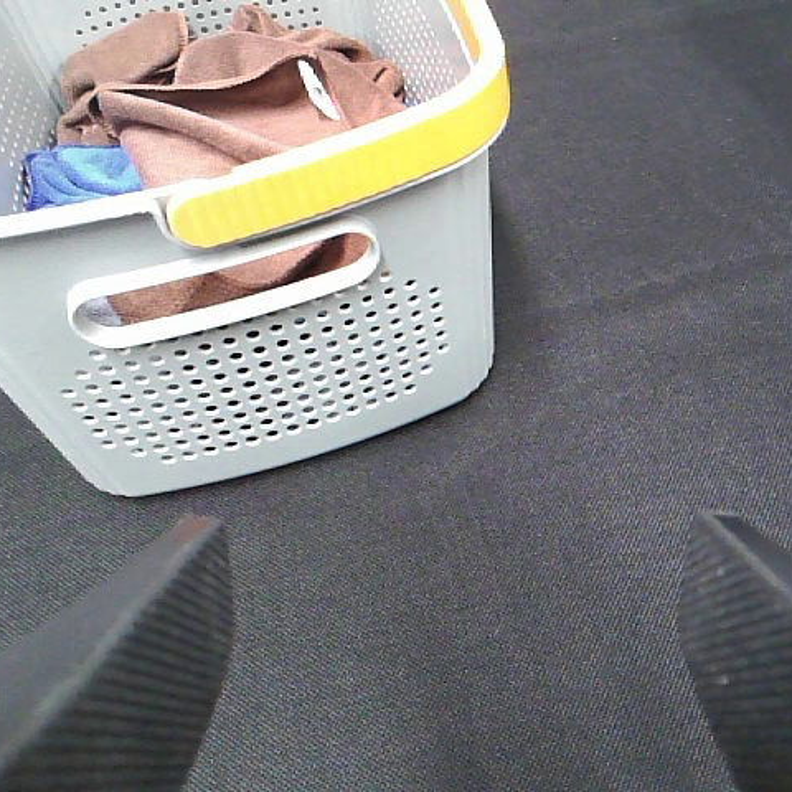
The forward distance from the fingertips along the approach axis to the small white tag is 0.440 metres.
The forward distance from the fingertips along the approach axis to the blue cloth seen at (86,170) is 0.394 metres.
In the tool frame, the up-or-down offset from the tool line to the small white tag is 0.050 metres up.
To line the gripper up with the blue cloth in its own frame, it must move 0.004 metres up.
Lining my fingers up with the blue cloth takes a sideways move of 0.211 metres left.
